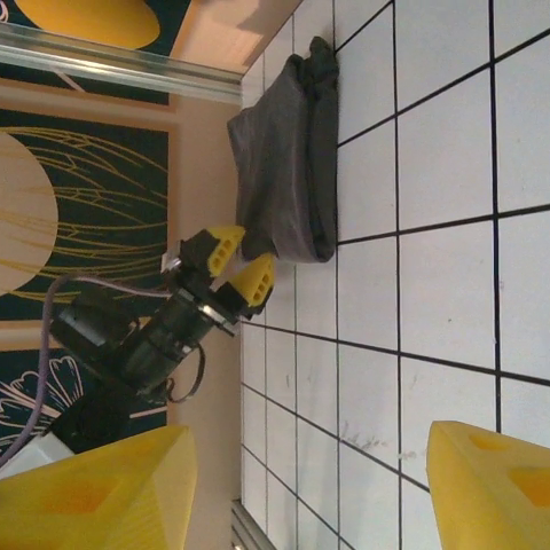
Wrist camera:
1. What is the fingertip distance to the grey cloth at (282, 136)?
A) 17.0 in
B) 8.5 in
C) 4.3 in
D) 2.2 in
A)
